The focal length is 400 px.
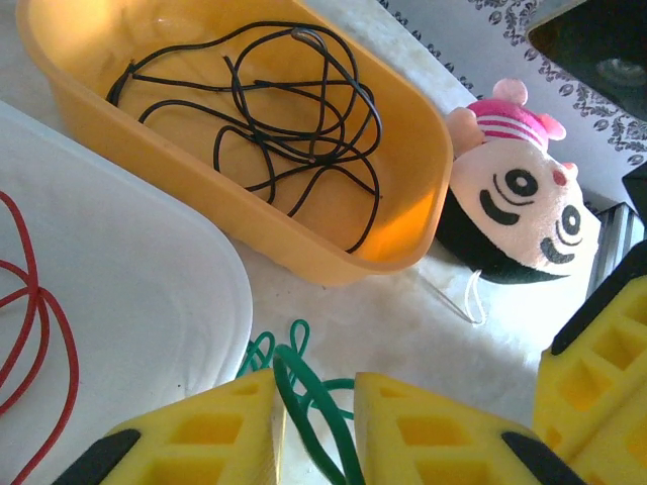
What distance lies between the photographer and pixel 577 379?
3.72 inches

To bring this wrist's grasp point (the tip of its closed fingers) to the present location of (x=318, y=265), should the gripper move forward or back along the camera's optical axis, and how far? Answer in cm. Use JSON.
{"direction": "forward", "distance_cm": 13.1}

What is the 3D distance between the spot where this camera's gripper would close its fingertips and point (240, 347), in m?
0.076

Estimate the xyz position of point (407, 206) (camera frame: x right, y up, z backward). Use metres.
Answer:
(0.064, 0.028, -0.281)

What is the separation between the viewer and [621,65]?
7.9 centimetres

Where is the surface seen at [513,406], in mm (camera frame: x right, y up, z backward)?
(147, -121, -296)

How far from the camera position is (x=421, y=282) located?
30.6 centimetres

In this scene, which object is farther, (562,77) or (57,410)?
(562,77)

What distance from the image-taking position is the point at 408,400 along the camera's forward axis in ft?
0.248

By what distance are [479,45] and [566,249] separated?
332mm

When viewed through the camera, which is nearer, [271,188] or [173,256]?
[173,256]

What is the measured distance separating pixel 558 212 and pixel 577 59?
21.2 centimetres

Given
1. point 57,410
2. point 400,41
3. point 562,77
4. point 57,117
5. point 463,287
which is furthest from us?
point 562,77

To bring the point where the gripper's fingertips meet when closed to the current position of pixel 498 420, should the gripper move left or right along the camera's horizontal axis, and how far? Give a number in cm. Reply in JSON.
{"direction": "right", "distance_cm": 3.1}

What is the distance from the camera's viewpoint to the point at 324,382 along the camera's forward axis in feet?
0.784

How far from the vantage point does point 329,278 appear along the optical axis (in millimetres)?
240

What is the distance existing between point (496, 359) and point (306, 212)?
0.614ft

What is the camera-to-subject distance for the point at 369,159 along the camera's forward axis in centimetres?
32.2

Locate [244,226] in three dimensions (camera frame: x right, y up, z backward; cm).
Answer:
(-4.0, 1.0, -22.1)

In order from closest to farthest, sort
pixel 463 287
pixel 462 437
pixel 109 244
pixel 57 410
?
pixel 462 437 < pixel 57 410 < pixel 109 244 < pixel 463 287

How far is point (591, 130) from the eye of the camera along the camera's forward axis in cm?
47.8

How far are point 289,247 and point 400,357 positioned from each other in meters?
0.117

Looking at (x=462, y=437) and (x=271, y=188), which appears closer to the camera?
(x=462, y=437)

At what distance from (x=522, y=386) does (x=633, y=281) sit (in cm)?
25.0

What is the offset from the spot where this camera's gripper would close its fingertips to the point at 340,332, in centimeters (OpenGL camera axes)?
(1.4, -2.2, -16.5)

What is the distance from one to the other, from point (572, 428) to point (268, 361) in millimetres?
155

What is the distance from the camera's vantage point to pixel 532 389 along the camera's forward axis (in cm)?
31.1
